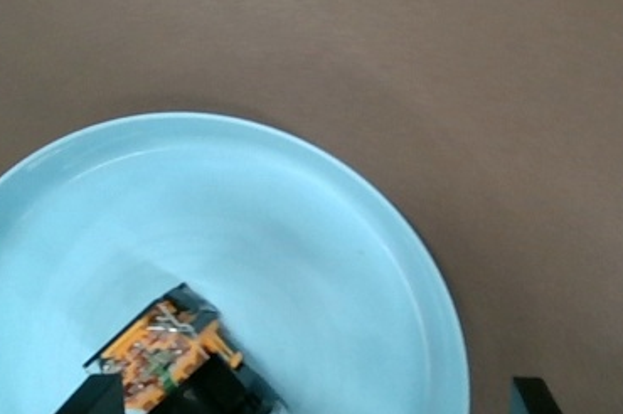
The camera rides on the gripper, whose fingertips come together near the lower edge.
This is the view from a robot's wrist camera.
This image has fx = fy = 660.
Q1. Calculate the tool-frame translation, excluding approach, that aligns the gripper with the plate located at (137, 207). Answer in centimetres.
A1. It's 6.7 cm to the left and 4.1 cm up.

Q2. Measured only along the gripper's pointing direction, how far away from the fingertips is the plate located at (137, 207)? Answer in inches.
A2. The plate located at (137, 207) is 2.7 in ahead.

